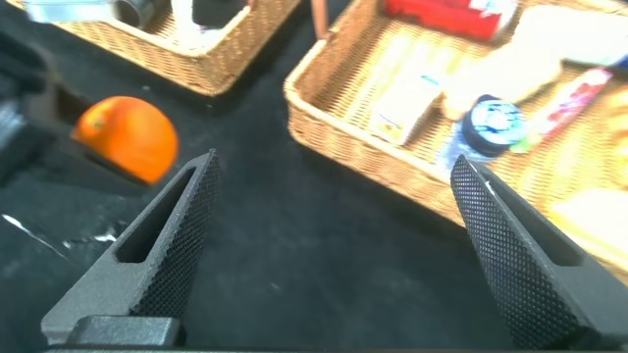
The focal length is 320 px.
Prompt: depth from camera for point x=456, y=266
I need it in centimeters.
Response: 30.0 cm

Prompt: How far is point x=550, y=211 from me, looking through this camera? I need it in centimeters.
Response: 29.2 cm

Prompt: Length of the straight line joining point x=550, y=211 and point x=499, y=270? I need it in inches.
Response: 10.1 in

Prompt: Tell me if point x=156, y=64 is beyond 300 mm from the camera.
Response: Yes

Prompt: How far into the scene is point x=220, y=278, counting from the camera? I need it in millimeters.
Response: 299 mm

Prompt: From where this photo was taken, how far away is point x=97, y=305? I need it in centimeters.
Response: 6.8 cm

